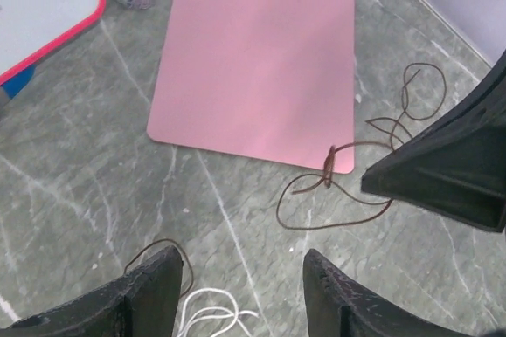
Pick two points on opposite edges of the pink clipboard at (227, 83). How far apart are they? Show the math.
True size ~ 22.3 cm
Endpoints: (157, 83), (353, 84)
Size in the image = sqrt((353 - 157)**2 + (84 - 83)**2) = 196 px
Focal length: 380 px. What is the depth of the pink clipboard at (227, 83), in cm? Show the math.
Depth = focal length * true size / size in the image = 380 * 22.3 / 196 = 43.2 cm
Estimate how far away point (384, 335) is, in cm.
6.5
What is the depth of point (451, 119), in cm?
20.1
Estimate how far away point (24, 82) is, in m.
0.353
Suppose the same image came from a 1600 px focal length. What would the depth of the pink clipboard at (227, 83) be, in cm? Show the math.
Depth = focal length * true size / size in the image = 1600 * 22.3 / 196 = 182.0 cm
